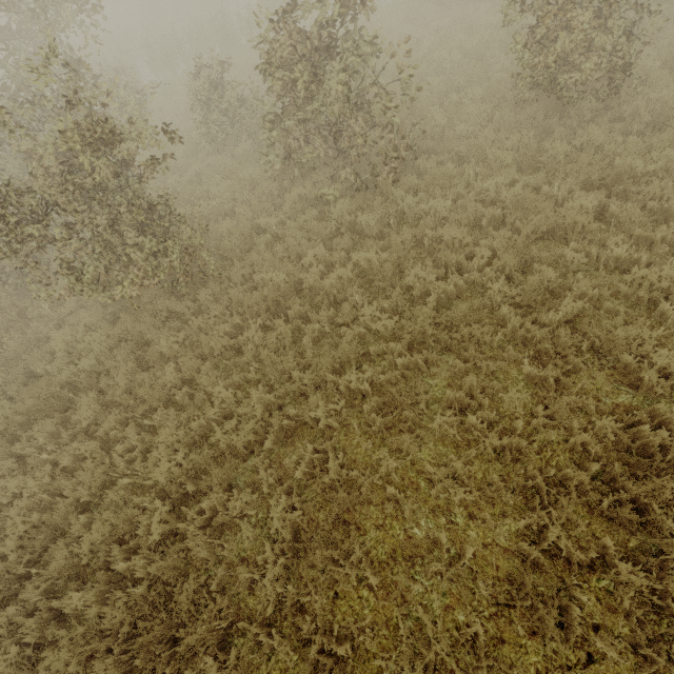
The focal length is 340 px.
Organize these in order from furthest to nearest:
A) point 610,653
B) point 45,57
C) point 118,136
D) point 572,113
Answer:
point 572,113, point 118,136, point 45,57, point 610,653

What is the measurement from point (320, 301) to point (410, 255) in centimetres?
191

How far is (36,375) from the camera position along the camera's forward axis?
7445 millimetres

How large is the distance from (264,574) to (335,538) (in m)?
0.98

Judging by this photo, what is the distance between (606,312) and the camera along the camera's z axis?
16.6ft

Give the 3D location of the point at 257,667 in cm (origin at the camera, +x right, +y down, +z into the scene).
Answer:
(-88, 364, 372)

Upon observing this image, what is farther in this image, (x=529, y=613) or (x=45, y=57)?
(x=45, y=57)

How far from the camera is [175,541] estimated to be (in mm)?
4703

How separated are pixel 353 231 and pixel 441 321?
11.0ft

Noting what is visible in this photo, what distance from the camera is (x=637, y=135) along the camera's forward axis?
22.6ft

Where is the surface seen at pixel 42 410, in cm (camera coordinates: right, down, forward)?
(-549, 136, 628)

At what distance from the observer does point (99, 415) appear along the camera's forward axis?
5930 mm

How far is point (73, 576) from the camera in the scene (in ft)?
15.7

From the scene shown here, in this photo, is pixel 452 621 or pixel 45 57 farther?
pixel 45 57

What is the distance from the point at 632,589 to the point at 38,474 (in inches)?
307

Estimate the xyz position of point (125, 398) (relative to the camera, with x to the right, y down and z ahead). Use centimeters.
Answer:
(-373, 109, 595)

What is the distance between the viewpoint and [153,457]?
5.18 metres

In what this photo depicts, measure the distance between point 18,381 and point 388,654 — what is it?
8.57 metres

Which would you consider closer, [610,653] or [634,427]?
[610,653]

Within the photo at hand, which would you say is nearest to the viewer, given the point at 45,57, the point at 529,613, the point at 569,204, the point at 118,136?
the point at 529,613

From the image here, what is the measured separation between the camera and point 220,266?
7.82 metres

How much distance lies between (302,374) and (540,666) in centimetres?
418

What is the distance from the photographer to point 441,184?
7.19 m
